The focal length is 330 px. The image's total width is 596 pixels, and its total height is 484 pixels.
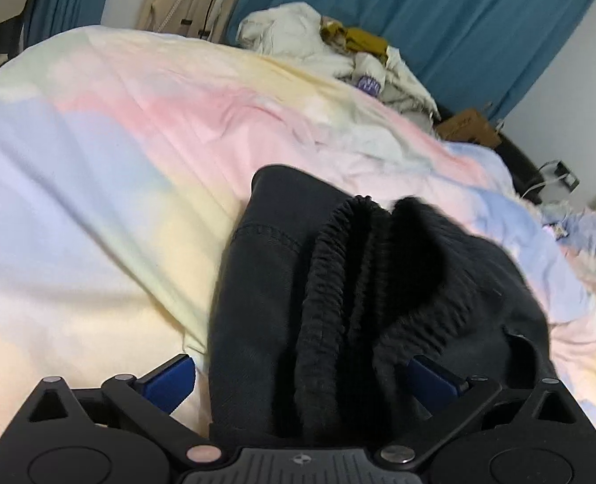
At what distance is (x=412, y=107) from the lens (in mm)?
1284

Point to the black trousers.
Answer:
(343,306)

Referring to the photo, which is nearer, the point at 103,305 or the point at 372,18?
the point at 103,305

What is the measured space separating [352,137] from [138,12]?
58.99 inches

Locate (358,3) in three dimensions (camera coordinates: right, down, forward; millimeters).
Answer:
(296, -1233, 1357)

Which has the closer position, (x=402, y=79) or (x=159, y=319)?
(x=159, y=319)

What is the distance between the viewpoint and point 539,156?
62.10 inches

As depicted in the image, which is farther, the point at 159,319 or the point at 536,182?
the point at 536,182

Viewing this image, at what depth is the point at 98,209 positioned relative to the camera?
0.234 meters

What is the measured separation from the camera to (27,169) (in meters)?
0.219

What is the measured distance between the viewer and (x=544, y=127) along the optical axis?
5.078ft

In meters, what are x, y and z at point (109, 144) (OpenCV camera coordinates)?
(-0.187, -0.102, 0.285)

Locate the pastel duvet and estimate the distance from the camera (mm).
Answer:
[99, 190], 247 mm

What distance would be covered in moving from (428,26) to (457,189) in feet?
4.884

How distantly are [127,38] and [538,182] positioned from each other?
1.907 meters

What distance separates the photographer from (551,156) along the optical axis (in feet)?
4.898

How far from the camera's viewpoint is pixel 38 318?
164 mm

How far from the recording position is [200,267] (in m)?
0.245

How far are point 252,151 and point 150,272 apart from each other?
196mm
